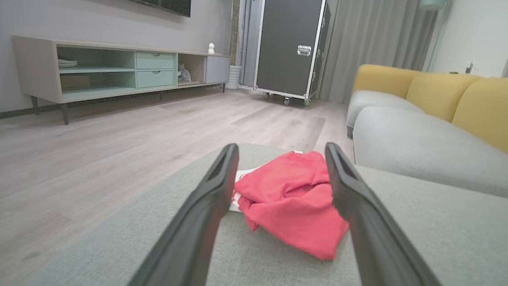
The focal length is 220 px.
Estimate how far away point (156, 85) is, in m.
1.909
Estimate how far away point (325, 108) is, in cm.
298.8
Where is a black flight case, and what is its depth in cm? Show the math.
Pixel: (291, 45)
Edge pixels: (258, 41), (319, 50)
Span in pixels = sqrt((319 - 258)^2 + (50 - 41)^2) = 62 px
Actual span ≈ 73.5 cm
Distance = focal length * actual span / span in pixels = 220 * 73.5 / 62 = 260.8 cm
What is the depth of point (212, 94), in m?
2.745
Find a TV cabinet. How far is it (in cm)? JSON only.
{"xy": [121, 70], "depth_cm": 160.5}
